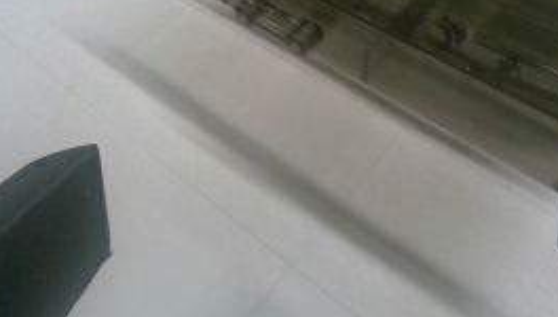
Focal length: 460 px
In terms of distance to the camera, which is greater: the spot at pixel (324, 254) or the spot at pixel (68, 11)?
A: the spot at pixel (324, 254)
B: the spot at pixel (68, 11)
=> B: the spot at pixel (68, 11)
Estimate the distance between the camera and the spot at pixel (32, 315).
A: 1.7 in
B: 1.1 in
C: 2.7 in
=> C: 2.7 in
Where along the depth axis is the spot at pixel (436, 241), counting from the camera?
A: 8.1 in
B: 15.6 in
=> A: 8.1 in
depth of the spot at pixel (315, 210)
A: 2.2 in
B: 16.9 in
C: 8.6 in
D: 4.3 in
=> C: 8.6 in
